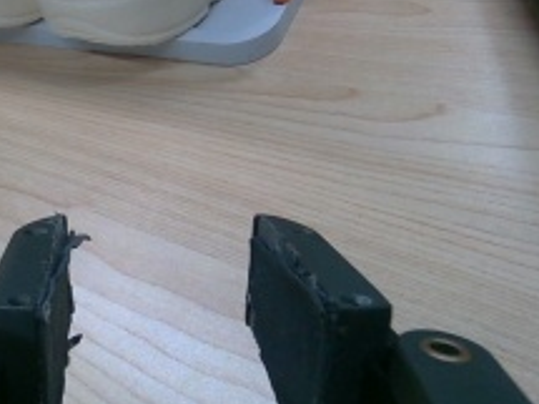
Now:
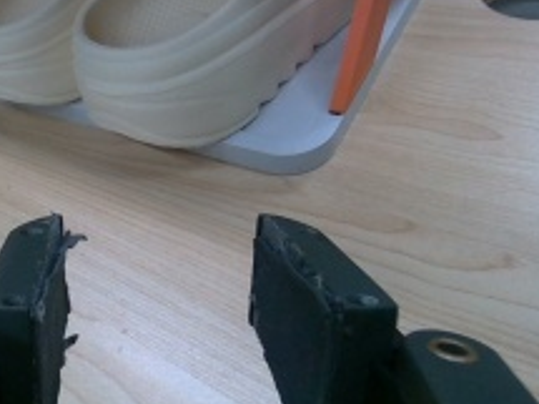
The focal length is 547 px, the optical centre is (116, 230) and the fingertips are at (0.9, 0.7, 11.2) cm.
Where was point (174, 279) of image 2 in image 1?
[138, 163]
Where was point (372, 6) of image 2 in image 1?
out of view
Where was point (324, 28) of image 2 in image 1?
out of view
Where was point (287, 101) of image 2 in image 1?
out of view
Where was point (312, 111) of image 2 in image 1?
[257, 4]
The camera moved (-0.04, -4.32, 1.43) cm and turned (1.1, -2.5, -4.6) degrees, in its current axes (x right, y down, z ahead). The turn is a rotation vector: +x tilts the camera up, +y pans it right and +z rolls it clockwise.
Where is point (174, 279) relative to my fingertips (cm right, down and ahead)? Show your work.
Match in image 1: (138, 163)
Lens distortion: small
With the camera's turn undone = (138, 163) rotated by (-1.1, 2.5, 4.6) degrees = (167, 176)
Disparity in y = 176 - 279 = -103 px
Pixels from centre = 176 - 230 = -54 px
Depth = (focal length * move down - pixels from centre * move ahead) / disparity = (547 * (-4.32) - (-54) * 1.43) / (-103) = (-2363.04 - (-77.22)) / (-103) = -2285.82 / (-103) = 22.2 cm
Right of the camera = (x - centre x) * depth / focal length = (174 - 116) * 22.2 / 547 = 2.4 cm
Down from the camera = (y - centre y) * depth / focal length = (279 - 230) * 22.2 / 547 = 2.0 cm
From the fingertips = (right, down, depth) - fingertips = (2.4, 2.0, 22.2) - (0.9, 0.7, 11.2) = (1.5, 1.3, 11.0) cm
Between the fingers? no
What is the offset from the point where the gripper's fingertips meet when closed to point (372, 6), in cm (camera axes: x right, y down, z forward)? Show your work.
Match in image 1: out of view, so can't triangulate
Estimated depth ≈ 21.7 cm
Right of the camera = (x - centre x) * depth / focal length = (372 - 116) * 21.7 / 547 = 10.2 cm
Down from the camera = (y - centre y) * depth / focal length = (6 - 230) * 21.7 / 547 = -8.9 cm
From the fingertips = (right, down, depth) - fingertips = (10.2, -8.9, 21.7) - (0.9, 0.7, 11.2) = (9.3, -9.6, 10.5) cm
Between the fingers? no
